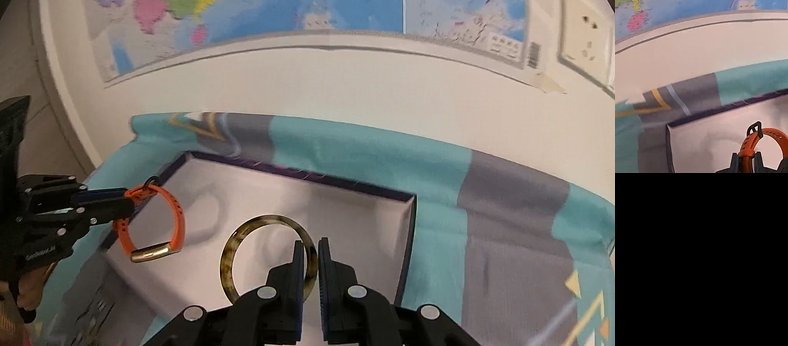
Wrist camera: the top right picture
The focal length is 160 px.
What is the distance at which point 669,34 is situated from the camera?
0.850 ft

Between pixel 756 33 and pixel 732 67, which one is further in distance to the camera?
pixel 732 67

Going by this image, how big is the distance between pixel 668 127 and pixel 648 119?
0.090m

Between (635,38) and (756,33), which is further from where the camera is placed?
(756,33)

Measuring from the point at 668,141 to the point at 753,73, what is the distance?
8.04 inches

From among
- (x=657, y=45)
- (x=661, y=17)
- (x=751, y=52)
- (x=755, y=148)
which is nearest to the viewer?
(x=755, y=148)

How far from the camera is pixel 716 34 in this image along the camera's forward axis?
0.273 m

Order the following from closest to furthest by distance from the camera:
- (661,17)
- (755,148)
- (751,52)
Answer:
1. (755,148)
2. (661,17)
3. (751,52)

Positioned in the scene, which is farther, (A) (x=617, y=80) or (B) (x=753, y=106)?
(A) (x=617, y=80)

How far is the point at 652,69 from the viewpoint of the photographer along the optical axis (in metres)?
0.285

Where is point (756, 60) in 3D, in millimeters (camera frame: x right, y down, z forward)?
(109, -56, 308)

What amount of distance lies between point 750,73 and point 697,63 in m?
0.105

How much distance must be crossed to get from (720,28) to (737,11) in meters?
0.042

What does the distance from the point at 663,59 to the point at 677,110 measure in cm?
10.1

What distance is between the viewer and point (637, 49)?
0.260 m

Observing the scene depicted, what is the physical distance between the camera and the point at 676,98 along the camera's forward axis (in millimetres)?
297

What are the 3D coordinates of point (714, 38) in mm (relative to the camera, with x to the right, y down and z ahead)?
(19, -87, 276)

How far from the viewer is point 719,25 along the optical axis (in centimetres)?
26.5

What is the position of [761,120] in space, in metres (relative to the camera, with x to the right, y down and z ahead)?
(0.095, 0.054, 0.237)

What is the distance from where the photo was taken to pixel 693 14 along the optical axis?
0.247 metres

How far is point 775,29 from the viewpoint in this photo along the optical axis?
0.279m

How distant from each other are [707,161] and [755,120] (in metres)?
0.102

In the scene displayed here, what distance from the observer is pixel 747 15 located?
0.260 metres
